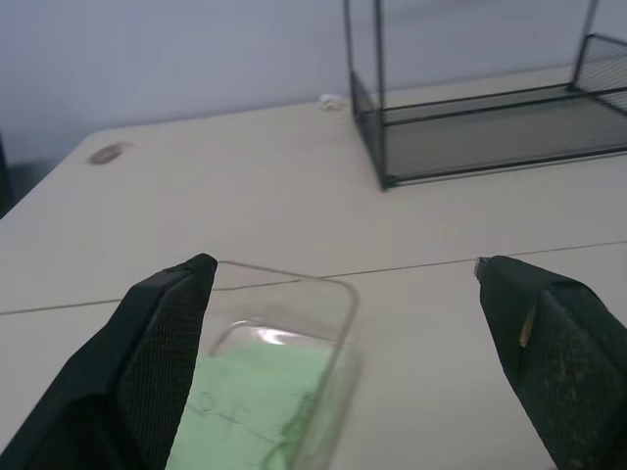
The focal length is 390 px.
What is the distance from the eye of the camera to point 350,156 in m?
0.45

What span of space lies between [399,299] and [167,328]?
8.50 inches

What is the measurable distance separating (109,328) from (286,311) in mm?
209

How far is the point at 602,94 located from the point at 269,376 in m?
0.49

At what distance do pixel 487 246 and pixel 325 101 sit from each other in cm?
37.3

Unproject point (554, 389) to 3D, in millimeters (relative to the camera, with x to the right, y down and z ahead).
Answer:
(43, 27, 69)

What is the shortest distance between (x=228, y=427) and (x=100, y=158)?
48.9cm

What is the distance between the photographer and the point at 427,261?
0.969 feet

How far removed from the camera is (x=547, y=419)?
7.1cm

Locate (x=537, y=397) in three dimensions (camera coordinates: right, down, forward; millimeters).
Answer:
(43, 31, 74)

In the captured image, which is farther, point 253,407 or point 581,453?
point 253,407

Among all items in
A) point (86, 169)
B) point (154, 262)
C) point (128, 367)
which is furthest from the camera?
point (86, 169)

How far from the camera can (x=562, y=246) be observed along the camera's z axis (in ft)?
0.95

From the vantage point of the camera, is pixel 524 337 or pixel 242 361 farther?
pixel 242 361

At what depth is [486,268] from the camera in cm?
9.3

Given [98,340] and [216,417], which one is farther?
[216,417]

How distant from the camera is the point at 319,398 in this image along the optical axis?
217 millimetres

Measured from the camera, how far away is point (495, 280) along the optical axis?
0.09 m

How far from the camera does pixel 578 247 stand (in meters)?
0.28

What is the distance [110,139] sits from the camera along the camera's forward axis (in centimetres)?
60.4

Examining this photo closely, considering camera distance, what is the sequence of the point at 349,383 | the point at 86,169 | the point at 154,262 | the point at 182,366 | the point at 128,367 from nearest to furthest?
the point at 128,367 → the point at 182,366 → the point at 349,383 → the point at 154,262 → the point at 86,169

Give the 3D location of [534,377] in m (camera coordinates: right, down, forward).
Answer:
(0.043, 0.027, 0.074)
